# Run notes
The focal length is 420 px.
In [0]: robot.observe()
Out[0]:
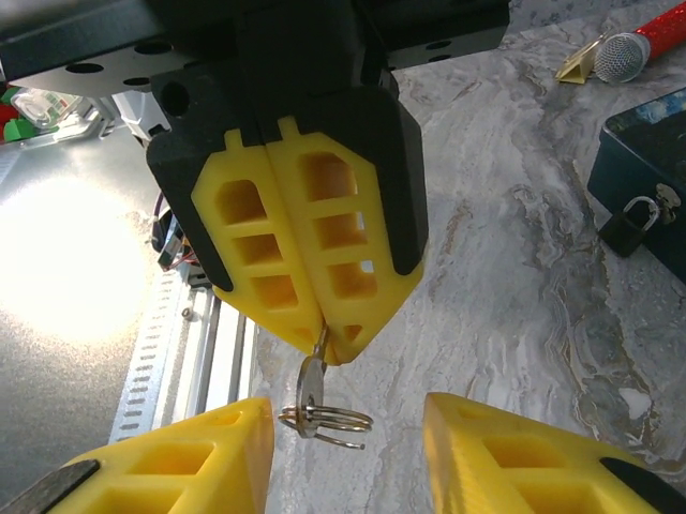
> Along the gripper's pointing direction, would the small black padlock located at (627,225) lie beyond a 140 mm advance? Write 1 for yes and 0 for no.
1
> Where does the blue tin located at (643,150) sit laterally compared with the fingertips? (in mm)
232 mm right.
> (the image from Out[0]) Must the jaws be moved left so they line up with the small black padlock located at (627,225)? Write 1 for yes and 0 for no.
0
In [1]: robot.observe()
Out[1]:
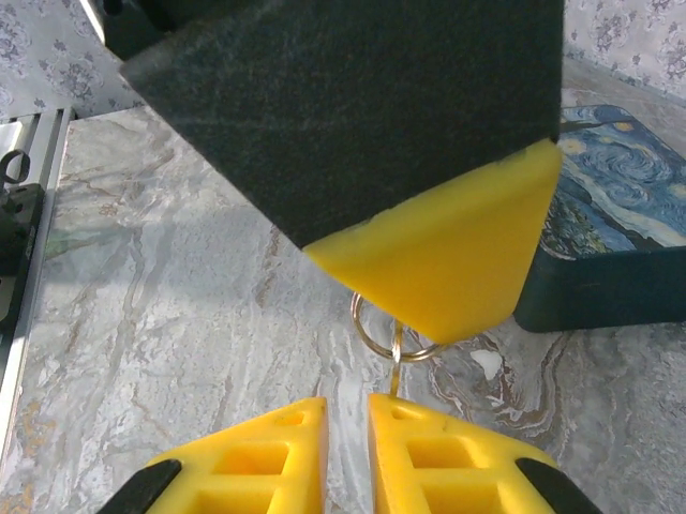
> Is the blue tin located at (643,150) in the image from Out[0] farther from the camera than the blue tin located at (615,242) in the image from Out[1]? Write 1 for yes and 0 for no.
1
